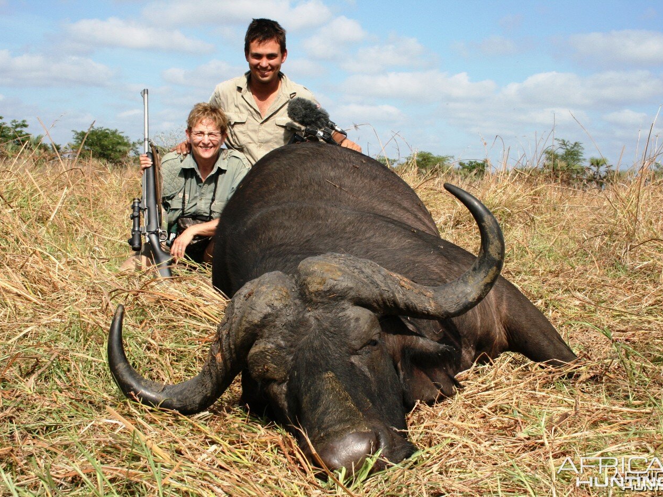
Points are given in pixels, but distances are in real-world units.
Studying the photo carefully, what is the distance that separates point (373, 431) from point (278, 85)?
5.67 metres

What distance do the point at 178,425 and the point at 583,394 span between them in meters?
2.20

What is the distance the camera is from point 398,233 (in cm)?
410

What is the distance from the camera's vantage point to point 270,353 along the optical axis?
2939 mm

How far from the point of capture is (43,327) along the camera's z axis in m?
4.21

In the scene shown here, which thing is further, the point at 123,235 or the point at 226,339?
the point at 123,235

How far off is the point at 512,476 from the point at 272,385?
45.4 inches

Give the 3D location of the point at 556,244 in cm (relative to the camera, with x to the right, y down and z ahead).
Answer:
(247, -4, 689)

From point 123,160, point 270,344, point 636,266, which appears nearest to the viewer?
point 270,344

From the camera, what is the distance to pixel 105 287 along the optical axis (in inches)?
187

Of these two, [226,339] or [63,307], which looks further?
[63,307]

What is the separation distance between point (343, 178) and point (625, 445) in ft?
9.89

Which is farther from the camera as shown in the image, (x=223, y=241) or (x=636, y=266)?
(x=636, y=266)

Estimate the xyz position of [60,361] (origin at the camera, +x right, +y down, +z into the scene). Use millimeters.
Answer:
(-1617, 678, 3770)

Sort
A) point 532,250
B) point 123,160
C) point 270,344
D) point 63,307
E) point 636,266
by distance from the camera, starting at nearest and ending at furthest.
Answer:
point 270,344 < point 63,307 < point 636,266 < point 532,250 < point 123,160

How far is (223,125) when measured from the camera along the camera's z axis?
6.47 meters

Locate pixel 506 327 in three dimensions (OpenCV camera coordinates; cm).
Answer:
(112, 50, 401)

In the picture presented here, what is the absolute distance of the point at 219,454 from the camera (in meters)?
2.89

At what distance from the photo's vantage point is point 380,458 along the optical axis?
8.62ft

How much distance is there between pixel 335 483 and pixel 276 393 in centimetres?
58

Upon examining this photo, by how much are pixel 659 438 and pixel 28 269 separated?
453cm

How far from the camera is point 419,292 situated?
122 inches

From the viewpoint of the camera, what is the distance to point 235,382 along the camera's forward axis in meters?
3.80
